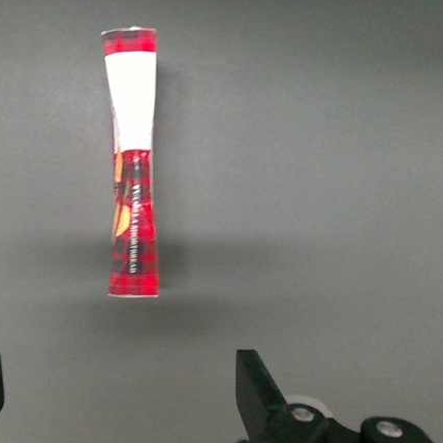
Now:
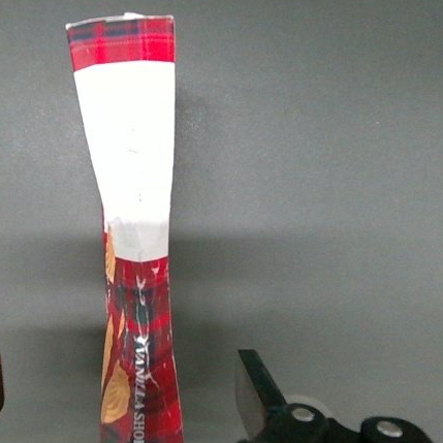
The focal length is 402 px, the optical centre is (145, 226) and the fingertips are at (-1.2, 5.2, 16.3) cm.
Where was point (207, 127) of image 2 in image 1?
[179, 90]
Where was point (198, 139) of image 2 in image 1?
[174, 98]
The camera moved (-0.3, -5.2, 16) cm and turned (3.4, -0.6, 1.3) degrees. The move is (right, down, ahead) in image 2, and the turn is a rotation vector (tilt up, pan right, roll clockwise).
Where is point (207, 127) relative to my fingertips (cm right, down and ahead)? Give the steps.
Same point in image 1: (179, 90)
Lens distortion: small
Corrected for the turn = (179, 90) rotated by (-3.4, 0.6, -1.3) degrees = (180, 115)
Disparity in x = 180 - 207 = -27 px
Pixels from centre = 180 - 145 = 35 px
Depth = (focal length * move right - pixels from centre * move ahead) / disparity = (402 * (-0.3) - 35 * 16) / (-27) = (-120.6 - 560) / (-27) = -680.6 / (-27) = 25.2 cm
Right of the camera = (x - centre x) * depth / focal length = (207 - 145) * 25.2 / 402 = 3.9 cm
Down from the camera = (y - centre y) * depth / focal length = (127 - 226) * 25.2 / 402 = -6.2 cm
Offset = (right, down, depth) - fingertips = (3.9, -6.2, 25.2) - (-1.2, 5.2, 16.3) = (5.1, -11.4, 8.9) cm
If I closed now, would that point be between the fingertips? no
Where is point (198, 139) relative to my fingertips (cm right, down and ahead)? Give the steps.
Same point in image 1: (174, 98)
Lens distortion: small
Corrected for the turn = (174, 98) rotated by (-3.4, 0.6, -1.3) degrees = (175, 123)
Disparity in x = 175 - 198 = -23 px
Pixels from centre = 175 - 145 = 30 px
Depth = (focal length * move right - pixels from centre * move ahead) / disparity = (402 * (-0.3) - 30 * 16) / (-23) = (-120.6 - 480) / (-23) = -600.6 / (-23) = 26.1 cm
Right of the camera = (x - centre x) * depth / focal length = (198 - 145) * 26.1 / 402 = 3.4 cm
Down from the camera = (y - centre y) * depth / focal length = (139 - 226) * 26.1 / 402 = -5.6 cm
Offset = (right, down, depth) - fingertips = (3.4, -5.6, 26.1) - (-1.2, 5.2, 16.3) = (4.6, -10.8, 9.8) cm
If I closed now, would that point be between the fingertips? no
